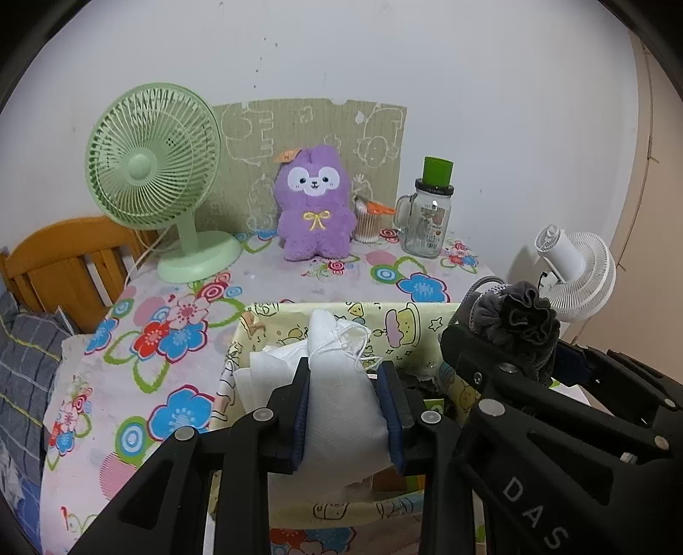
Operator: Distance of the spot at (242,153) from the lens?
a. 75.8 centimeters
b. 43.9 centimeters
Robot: b. 43.9 centimeters
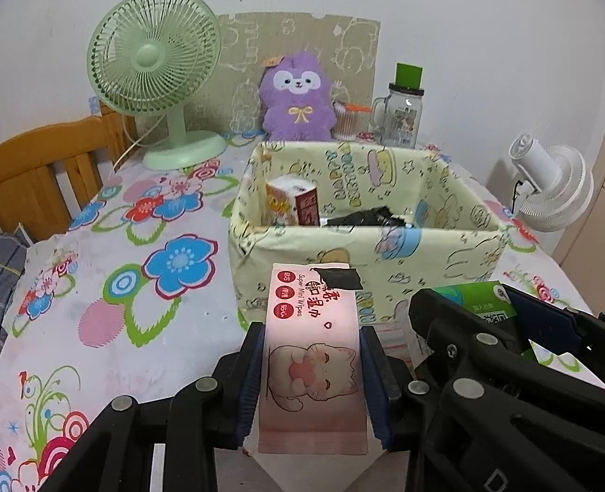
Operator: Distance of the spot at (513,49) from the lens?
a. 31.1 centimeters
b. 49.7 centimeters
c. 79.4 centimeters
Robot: b. 49.7 centimeters
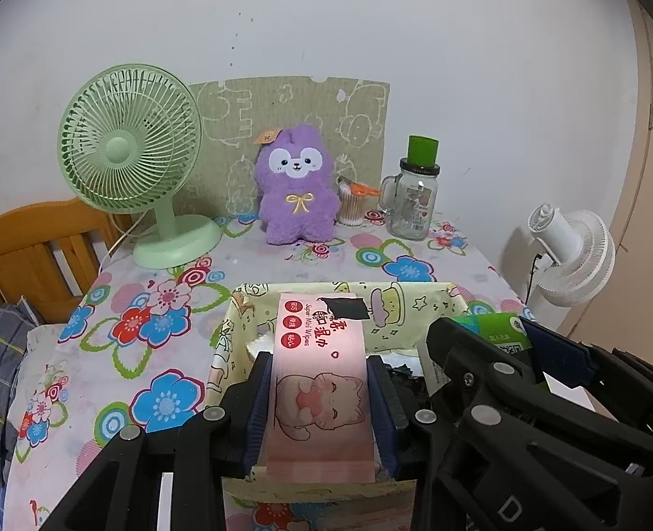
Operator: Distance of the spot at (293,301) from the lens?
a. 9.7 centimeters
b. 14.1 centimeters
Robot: b. 14.1 centimeters
